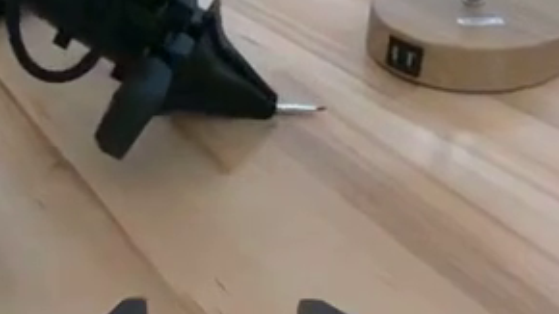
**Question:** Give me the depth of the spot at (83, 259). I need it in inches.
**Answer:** 13.2

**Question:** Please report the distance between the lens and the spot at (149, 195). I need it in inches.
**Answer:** 14.8

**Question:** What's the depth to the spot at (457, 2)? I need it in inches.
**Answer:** 19.4

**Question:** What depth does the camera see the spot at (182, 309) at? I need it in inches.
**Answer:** 12.1

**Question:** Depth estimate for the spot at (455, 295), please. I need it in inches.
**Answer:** 12.6

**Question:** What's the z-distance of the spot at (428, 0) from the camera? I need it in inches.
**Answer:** 19.6

